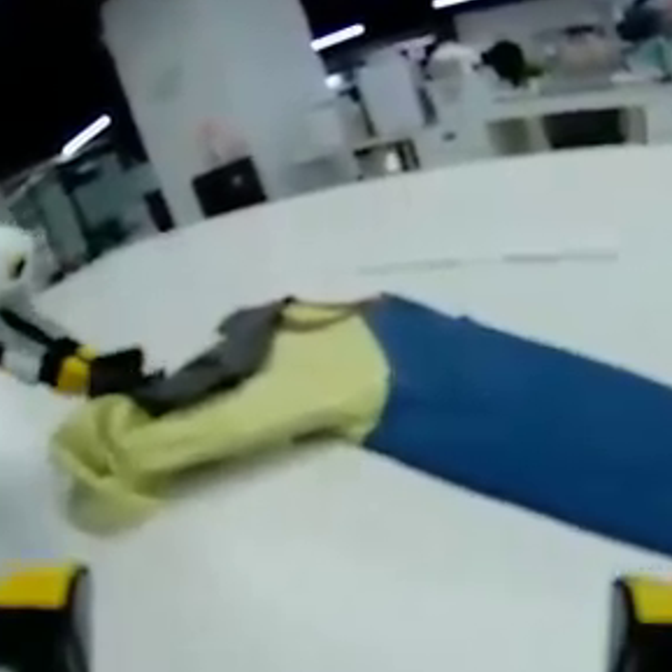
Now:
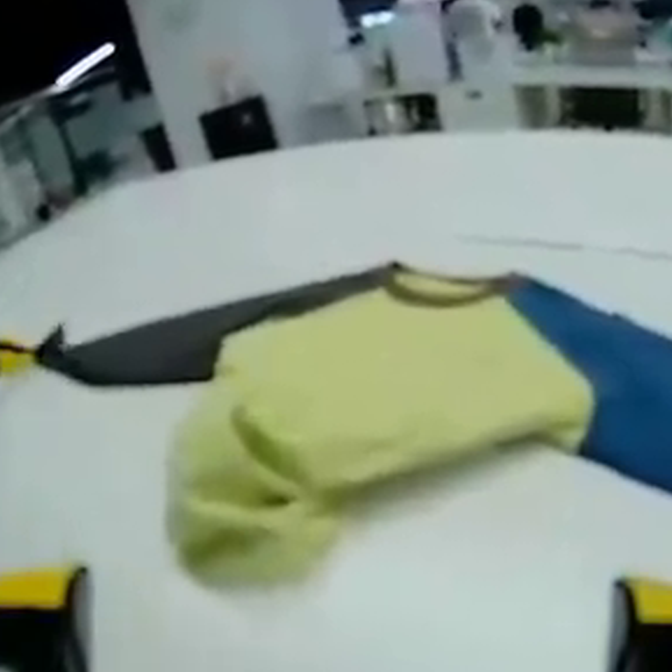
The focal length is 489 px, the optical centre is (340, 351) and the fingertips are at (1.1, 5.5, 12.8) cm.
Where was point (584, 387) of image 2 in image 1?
[383, 385]
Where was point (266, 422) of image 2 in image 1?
[117, 418]
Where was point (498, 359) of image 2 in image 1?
[327, 368]
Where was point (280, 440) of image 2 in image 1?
[117, 431]
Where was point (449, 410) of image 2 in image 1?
[248, 409]
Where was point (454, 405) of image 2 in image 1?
[255, 405]
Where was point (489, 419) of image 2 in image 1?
[279, 416]
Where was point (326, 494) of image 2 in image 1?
[142, 476]
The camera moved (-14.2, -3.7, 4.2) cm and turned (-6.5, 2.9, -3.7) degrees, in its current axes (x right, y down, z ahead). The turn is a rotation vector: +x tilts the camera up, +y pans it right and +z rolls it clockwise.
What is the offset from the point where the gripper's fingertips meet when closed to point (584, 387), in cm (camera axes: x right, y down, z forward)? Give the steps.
In image 1: (383, 385)
Lens distortion: too large to triangulate
Estimated depth ≈ 27.9 cm
Right of the camera ≈ 15.3 cm
Down from the camera ≈ 2.2 cm
Offset = (right, down, depth) - fingertips = (15.3, 2.2, 27.9) - (1.1, 5.5, 12.8) = (14.2, -3.3, 15.1) cm
Between the fingers? no
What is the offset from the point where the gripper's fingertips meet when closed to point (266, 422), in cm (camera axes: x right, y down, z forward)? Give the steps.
In image 1: (117, 418)
Lens distortion: too large to triangulate
Estimated depth ≈ 27.8 cm
Right of the camera = (x - centre x) × depth / focal length = (266 - 340) × 27.8 / 489 = -4.2 cm
Down from the camera = (y - centre y) × depth / focal length = (422 - 351) × 27.8 / 489 = 4.0 cm
Offset = (right, down, depth) - fingertips = (-4.2, 4.0, 27.8) - (1.1, 5.5, 12.8) = (-5.3, -1.5, 15.0) cm
Between the fingers? no
